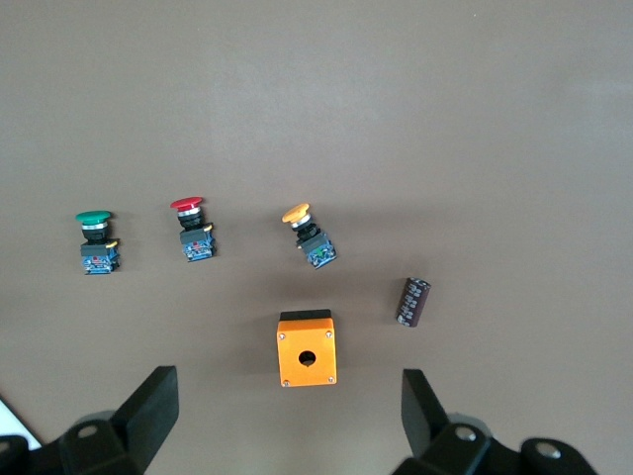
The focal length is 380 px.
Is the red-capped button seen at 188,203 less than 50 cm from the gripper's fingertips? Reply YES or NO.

YES.

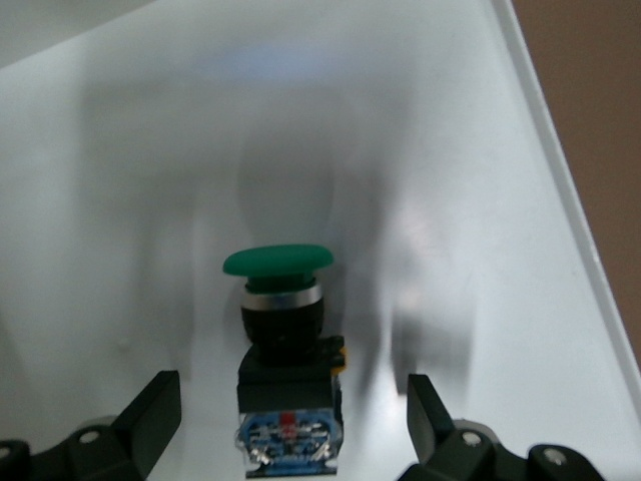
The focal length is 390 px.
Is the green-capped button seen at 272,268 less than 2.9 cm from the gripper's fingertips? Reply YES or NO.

NO.

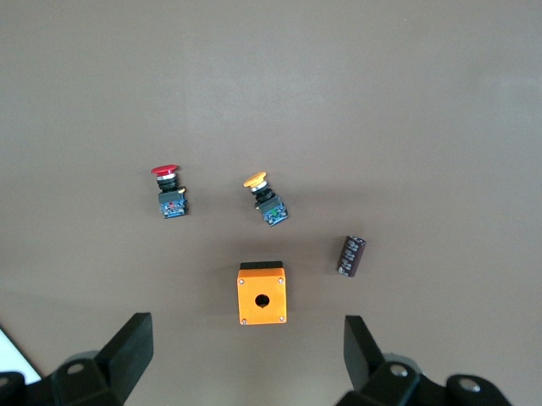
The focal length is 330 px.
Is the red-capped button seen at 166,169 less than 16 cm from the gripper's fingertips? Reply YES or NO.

NO.

